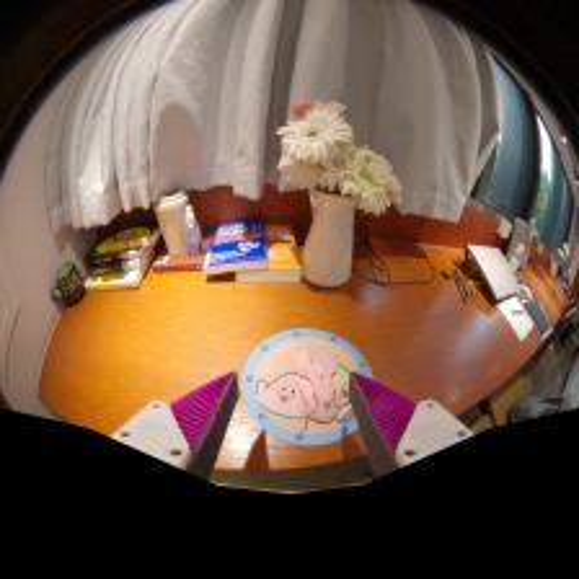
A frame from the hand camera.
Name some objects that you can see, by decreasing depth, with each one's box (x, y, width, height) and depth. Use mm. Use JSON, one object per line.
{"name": "black cable", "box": [354, 215, 83, 72], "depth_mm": 619}
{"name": "blue book", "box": [204, 217, 65, 57], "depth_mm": 522}
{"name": "red book", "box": [153, 238, 56, 33], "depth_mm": 516}
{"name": "orange book", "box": [235, 225, 67, 57], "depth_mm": 512}
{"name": "clear plastic bottle", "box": [184, 204, 18, 52], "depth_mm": 483}
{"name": "white vase", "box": [302, 191, 55, 96], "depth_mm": 470}
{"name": "white paper cup", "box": [153, 191, 36, 62], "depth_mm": 448}
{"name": "round blue placemat", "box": [243, 328, 129, 119], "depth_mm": 370}
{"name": "white flower", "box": [279, 158, 47, 31], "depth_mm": 358}
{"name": "white flower", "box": [339, 147, 62, 68], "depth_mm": 326}
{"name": "white flower", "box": [315, 101, 31, 15], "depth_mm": 300}
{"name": "white flower", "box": [277, 109, 77, 56], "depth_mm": 285}

